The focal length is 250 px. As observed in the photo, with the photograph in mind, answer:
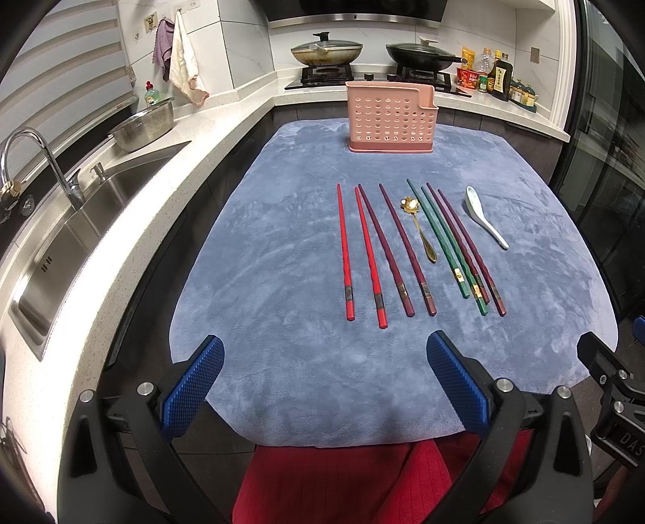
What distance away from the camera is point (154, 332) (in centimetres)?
30.0

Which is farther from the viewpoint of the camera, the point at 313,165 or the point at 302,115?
the point at 302,115

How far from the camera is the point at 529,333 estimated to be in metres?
0.206

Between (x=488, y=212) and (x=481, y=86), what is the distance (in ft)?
3.682

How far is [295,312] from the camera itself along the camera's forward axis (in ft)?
0.865

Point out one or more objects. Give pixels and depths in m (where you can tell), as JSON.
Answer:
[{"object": "blue-grey mat", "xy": [273, 249], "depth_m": 0.324}, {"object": "white ceramic spoon", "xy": [483, 220], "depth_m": 0.315}, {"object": "metal colander", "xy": [142, 129], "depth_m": 0.551}, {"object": "tap", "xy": [56, 169]}, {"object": "pink perforated utensil holder", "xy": [390, 116], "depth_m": 0.410}, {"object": "steel sink", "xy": [61, 249]}]

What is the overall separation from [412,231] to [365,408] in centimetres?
23.4

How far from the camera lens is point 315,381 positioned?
0.705 ft

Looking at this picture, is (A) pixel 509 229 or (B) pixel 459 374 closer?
(B) pixel 459 374

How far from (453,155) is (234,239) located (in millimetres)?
480

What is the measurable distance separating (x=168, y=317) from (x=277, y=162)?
1.191 feet

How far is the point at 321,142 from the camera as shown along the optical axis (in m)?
0.528

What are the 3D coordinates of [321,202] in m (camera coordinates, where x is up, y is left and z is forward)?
(0.091, 0.003, 0.377)

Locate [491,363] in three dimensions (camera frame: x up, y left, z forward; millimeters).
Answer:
(-105, -174, 197)

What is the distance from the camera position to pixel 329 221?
34.8cm

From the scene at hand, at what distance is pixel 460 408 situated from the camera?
0.069m

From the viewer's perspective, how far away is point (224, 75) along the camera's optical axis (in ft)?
2.188

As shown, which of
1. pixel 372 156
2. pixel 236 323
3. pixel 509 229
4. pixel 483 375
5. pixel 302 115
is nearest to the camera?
pixel 483 375
